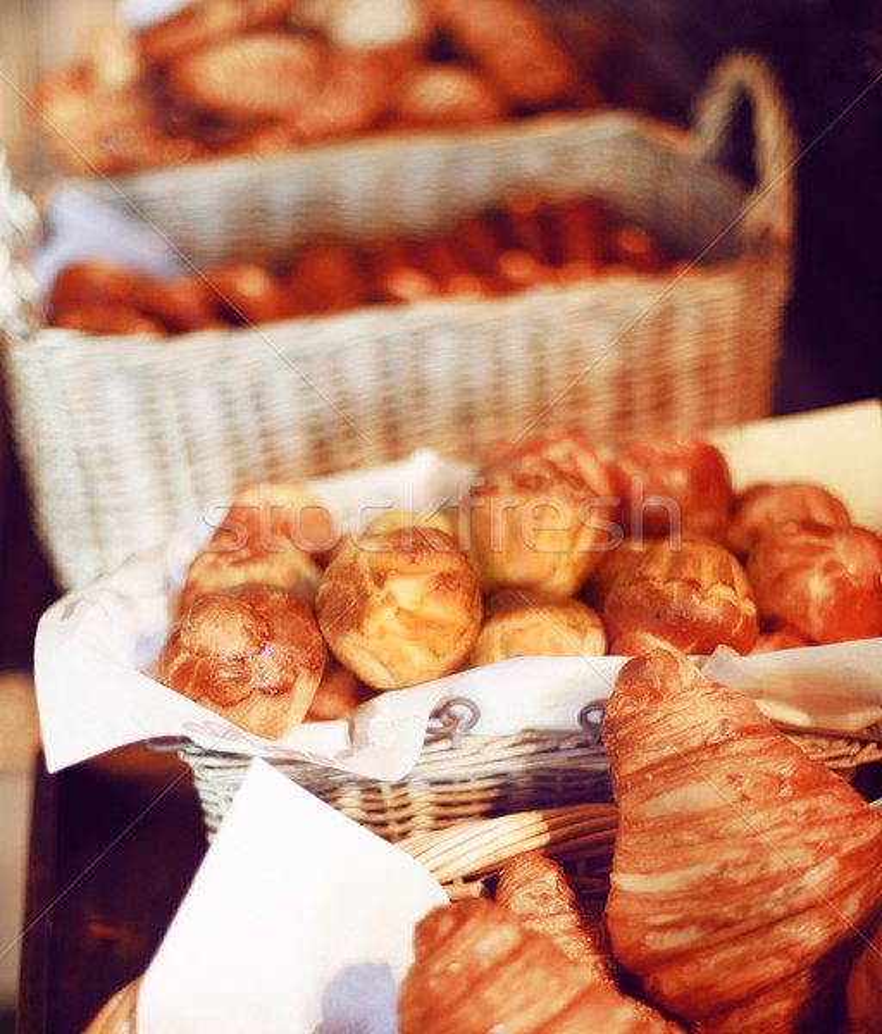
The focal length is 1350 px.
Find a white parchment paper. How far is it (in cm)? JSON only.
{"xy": [286, 922], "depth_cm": 52.3}
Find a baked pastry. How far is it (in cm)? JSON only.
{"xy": [247, 657], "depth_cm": 55.8}
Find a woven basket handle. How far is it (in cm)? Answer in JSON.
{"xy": [767, 142], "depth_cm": 80.0}
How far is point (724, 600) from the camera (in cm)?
57.1
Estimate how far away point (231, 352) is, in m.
0.786
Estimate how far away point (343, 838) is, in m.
0.540
